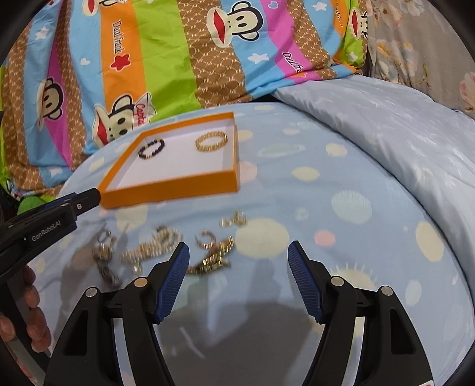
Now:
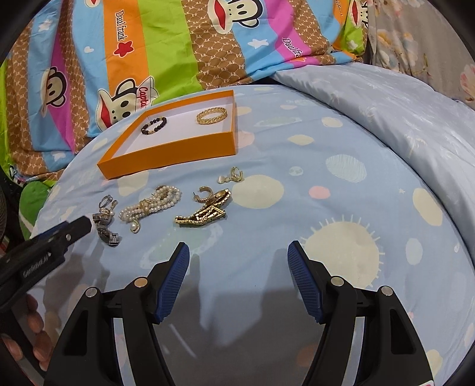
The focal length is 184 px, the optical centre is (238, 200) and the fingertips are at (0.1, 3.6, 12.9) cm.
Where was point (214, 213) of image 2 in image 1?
[218, 262]
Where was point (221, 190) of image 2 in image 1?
[225, 238]
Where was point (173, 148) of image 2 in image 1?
[172, 183]
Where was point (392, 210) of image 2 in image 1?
[395, 252]
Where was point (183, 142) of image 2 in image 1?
[182, 178]
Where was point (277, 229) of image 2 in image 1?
[282, 277]
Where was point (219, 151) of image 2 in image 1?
[221, 188]
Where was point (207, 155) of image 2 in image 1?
[207, 191]
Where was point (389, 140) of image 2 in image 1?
[395, 170]
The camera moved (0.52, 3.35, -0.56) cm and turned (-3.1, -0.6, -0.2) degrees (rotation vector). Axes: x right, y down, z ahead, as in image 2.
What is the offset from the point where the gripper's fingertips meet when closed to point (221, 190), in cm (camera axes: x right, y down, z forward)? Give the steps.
Same point in image 1: (225, 238)
Lens distortion: small
Without the rotation = (225, 238) rotated by (3.1, 0.6, 0.2) degrees = (227, 228)
Parallax in y = 228 - 190 = 38 px
Pixels from centre = 228 - 200 = 28 px
Depth = (focal length * move down - pixels from centre * move ahead) / parallax = (184 * 3.35 - 28 * (-0.56)) / 38 = (616.4 - (-15.68)) / 38 = 632.08 / 38 = 16.6 cm
Right of the camera = (x - centre x) * depth / focal length = (221 - 238) * 16.6 / 184 = -1.5 cm
Down from the camera = (y - centre y) * depth / focal length = (190 - 200) * 16.6 / 184 = -0.9 cm
Offset = (right, down, depth) - fingertips = (-1.5, -0.9, 16.6) - (0.1, 3.6, 12.9) = (-1.6, -4.5, 3.7) cm
If I closed now, would that point be between the fingertips? no
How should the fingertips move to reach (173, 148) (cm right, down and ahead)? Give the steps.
Same point in image 1: (172, 183)
Lens distortion: too large to triangulate
Depth by eye ≈ 20.3 cm
Right of the camera ≈ -7.7 cm
Down from the camera ≈ -6.1 cm
Offset = (right, down, depth) - fingertips = (-7.7, -6.1, 20.3) - (0.1, 3.6, 12.9) = (-7.8, -9.7, 7.4) cm
If I closed now, would that point be between the fingertips? no
